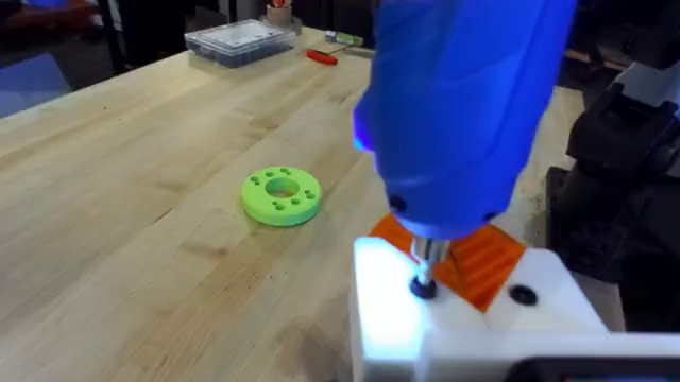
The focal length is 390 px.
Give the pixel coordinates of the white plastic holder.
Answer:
(426, 317)

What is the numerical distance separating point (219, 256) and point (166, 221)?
78mm

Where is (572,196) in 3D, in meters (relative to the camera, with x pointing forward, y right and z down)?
(0.431, 0.262, 0.002)

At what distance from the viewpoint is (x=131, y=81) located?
2.153ft

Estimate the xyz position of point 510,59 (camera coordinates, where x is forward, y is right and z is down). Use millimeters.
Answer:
(91, 41, -32)

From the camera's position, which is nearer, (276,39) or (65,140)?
(65,140)

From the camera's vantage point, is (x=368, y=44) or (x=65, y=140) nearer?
(x=65, y=140)

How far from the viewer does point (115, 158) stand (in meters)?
0.477

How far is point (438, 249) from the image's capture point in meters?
0.117

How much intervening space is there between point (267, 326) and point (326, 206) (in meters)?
0.167

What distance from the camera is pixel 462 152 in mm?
100

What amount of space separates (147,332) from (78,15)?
4.857ft

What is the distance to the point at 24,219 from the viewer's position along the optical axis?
383 mm

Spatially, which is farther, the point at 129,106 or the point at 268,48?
the point at 268,48

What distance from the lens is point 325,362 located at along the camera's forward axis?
298 millimetres

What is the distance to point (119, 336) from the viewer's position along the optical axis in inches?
11.67

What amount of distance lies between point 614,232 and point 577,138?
0.387 ft

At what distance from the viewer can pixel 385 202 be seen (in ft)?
1.530
